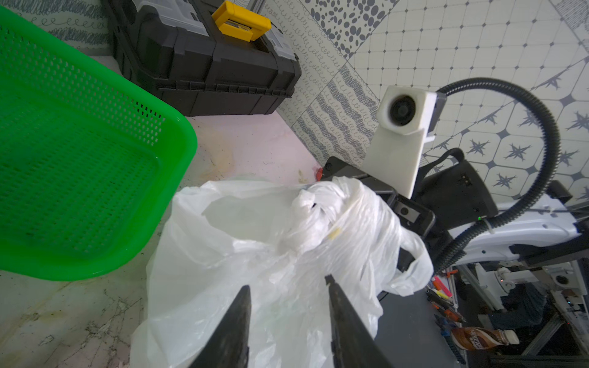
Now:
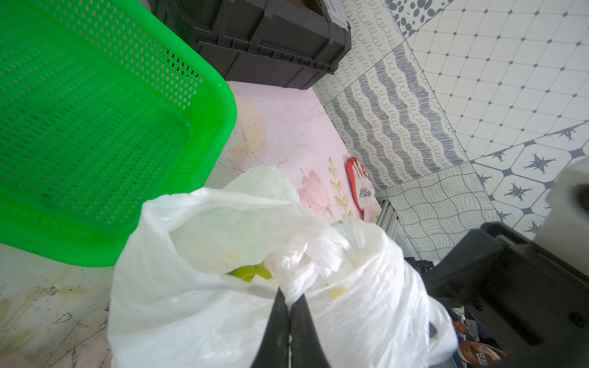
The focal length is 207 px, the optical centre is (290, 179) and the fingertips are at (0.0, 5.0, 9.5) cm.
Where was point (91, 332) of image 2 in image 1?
[72, 351]
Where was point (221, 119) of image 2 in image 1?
[183, 148]
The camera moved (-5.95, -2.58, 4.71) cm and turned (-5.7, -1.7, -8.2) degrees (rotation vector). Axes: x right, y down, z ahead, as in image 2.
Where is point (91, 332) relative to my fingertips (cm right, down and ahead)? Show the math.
In image 1: (72, 351)
Lens distortion: small
Without the rotation = (72, 351) rotated by (5.7, 1.7, 8.2) degrees = (79, 286)
Parallax in y = 286 - 332 = -46 px
Pixels from centre = 286 - 179 = 107 px
Depth = (focal length * move down - pixels from centre * move ahead) / parallax = (207 * (-2.58) - 107 * 4.71) / (-46) = (-534.06 - 503.97) / (-46) = -1038.03 / (-46) = 22.6 cm
Right of the camera: about -21.8 cm
Down from the camera: about 15.8 cm
From the fingertips = (right, down, depth) - fingertips = (-21.8, 15.8, 22.6) - (0.0, 5.0, 9.5) = (-21.8, 10.8, 13.1) cm
Is that point where the fingertips would close? no
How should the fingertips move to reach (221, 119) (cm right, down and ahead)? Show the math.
In image 1: (183, 148)
Lens distortion: small
Without the rotation = (183, 148) rotated by (5.7, 1.7, 8.2) degrees = (195, 112)
Parallax in x = 195 - 221 = -26 px
Pixels from centre = 195 - 290 = -95 px
Depth = (focal length * move right - pixels from centre * move ahead) / parallax = (207 * (-5.95) - (-95) * 4.71) / (-26) = (-1231.65 - (-447.45)) / (-26) = -784.2 / (-26) = 30.2 cm
Right of the camera: about -10.0 cm
Down from the camera: about -8.2 cm
From the fingertips = (right, down, depth) - fingertips = (-10.0, -8.2, 30.2) - (0.0, 5.0, 9.5) = (-10.0, -13.2, 20.7) cm
Is that point where the fingertips would close? no
